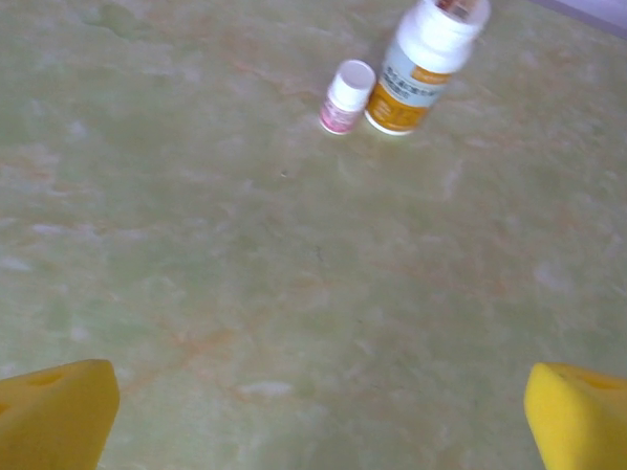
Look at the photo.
Could you work out the distance between the pink label at column 341, row 117 and the green marbled tabletop at column 242, row 270, in millimeters? I get 129 mm.
I'd like the distance from the camera to the orange label at column 401, row 110. (in millimeters) Approximately 294 mm.
depth from camera for the green marbled tabletop at column 242, row 270
(in millimeters) Looks like 260 mm.
I'd like the distance from the camera to the pink label at column 341, row 117. (in millimeters) Around 293 mm.
